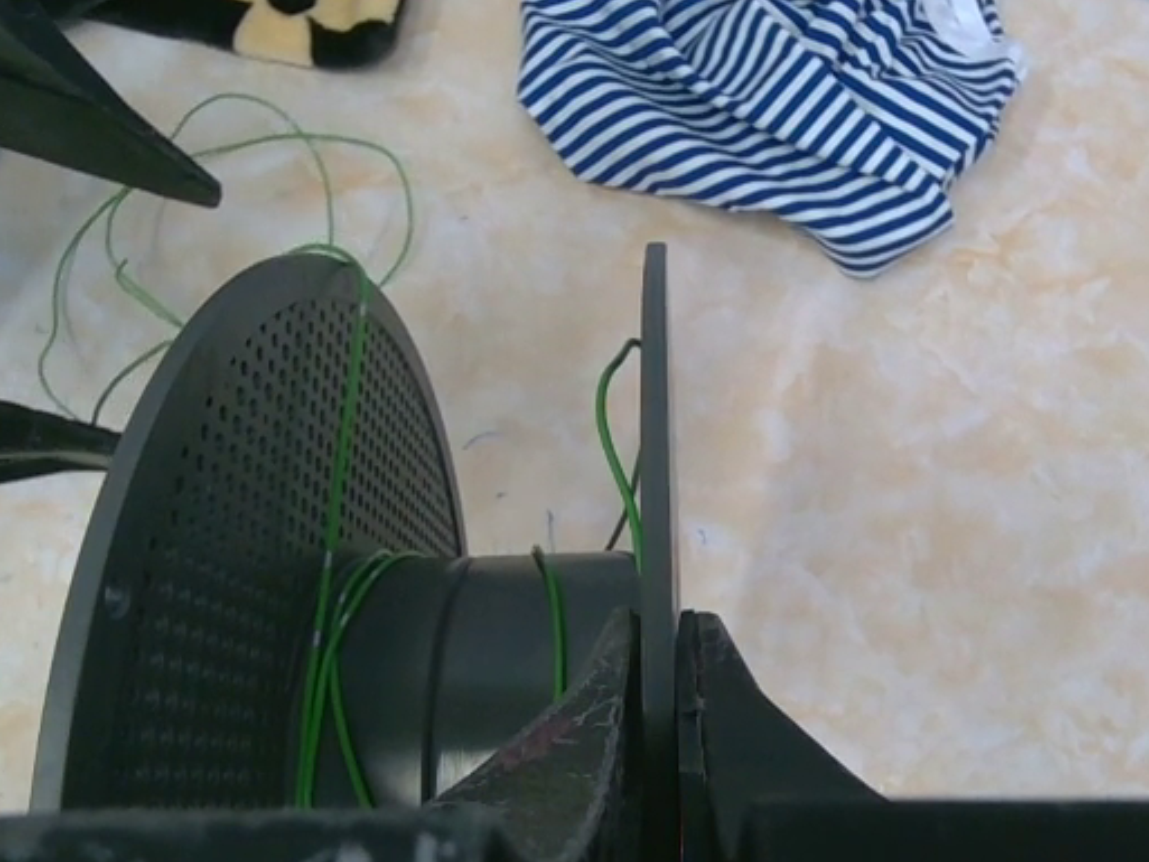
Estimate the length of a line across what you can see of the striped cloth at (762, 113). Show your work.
Physical size ≈ 21.4 cm
Opposite edges: (529, 113), (1000, 113)
Size in the image = 1000 - 529 = 471 px
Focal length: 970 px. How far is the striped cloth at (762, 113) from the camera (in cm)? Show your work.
Distance = focal length * physical size / size in the image = 970 * 21.4 / 471 = 44.1 cm
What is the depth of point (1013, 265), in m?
0.465
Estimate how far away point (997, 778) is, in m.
0.414
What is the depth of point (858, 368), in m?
0.450
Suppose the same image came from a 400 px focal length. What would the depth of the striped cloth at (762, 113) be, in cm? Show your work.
Distance = focal length * physical size / size in the image = 400 * 21.4 / 471 = 18.2 cm
